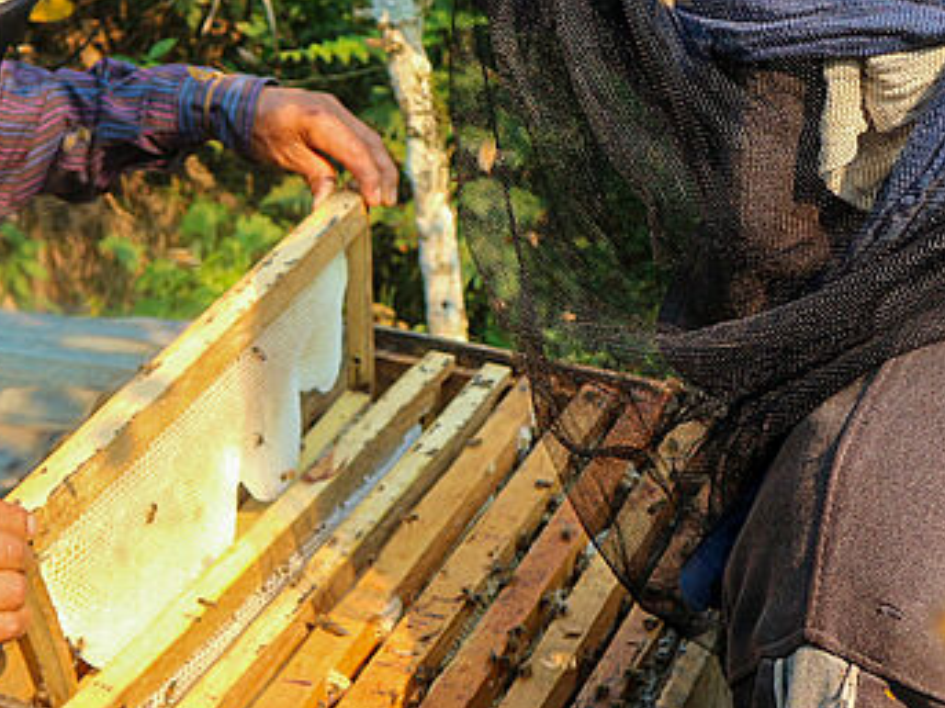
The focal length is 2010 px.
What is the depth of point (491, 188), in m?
1.049
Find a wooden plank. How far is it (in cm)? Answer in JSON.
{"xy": [161, 409], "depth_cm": 121.1}
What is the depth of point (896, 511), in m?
0.781
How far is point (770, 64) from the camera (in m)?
0.829
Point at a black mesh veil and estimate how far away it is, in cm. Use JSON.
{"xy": [742, 202], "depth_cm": 86.8}
